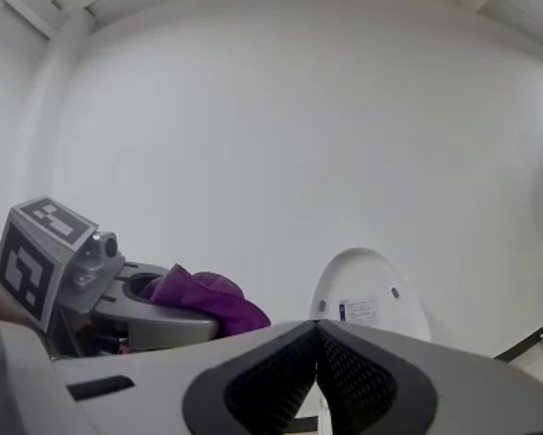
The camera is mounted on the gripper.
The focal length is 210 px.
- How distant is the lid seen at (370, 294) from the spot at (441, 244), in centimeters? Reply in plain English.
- The estimated distance from the lid seen at (370, 294) to the spot at (441, 244) is 44.0 centimeters.
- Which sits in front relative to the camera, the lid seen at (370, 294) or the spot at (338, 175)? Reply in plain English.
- Of the lid seen at (370, 294) and the spot at (338, 175), the shallower in depth is the lid seen at (370, 294).
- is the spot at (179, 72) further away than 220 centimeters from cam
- no
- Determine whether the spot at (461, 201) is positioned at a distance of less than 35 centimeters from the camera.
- no
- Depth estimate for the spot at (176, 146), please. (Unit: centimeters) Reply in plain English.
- Measured from the camera, the spot at (176, 146) is 86.9 centimeters away.
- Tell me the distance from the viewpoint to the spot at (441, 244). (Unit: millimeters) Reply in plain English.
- The depth of the spot at (441, 244) is 738 millimeters.
